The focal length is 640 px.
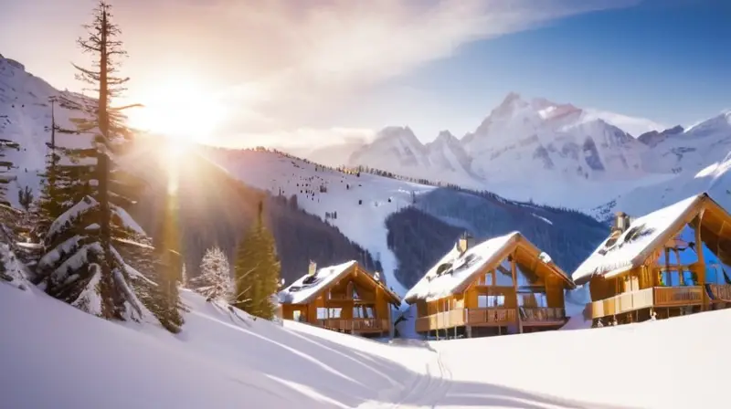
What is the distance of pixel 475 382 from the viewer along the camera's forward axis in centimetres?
1889

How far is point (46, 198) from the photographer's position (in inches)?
720

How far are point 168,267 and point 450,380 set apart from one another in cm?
925

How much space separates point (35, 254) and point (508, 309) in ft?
115

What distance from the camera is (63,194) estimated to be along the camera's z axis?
15.6 m

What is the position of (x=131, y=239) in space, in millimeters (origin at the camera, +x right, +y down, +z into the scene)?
(-5960, 895, 16328)

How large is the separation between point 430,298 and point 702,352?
31251mm

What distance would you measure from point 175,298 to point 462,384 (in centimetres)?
851

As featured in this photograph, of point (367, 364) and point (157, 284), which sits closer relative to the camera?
point (157, 284)

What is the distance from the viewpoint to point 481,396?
52.7 feet

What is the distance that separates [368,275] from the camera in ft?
184

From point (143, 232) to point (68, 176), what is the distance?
2.23 meters

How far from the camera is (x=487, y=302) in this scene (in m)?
45.5

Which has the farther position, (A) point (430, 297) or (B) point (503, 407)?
(A) point (430, 297)

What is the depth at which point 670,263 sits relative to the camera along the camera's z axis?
128ft

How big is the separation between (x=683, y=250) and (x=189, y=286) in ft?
170

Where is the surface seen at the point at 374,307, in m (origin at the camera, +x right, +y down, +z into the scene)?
(0.77, 9.15, 57.16)

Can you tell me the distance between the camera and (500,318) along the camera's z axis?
44.4 metres

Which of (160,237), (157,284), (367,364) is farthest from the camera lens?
(160,237)

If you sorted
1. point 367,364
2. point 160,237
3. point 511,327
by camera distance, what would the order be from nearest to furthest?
point 367,364
point 160,237
point 511,327

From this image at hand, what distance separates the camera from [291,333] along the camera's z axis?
2628cm

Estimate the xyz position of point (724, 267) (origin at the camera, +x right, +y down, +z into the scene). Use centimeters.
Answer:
(2232, 395, 3997)

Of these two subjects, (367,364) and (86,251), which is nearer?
(86,251)
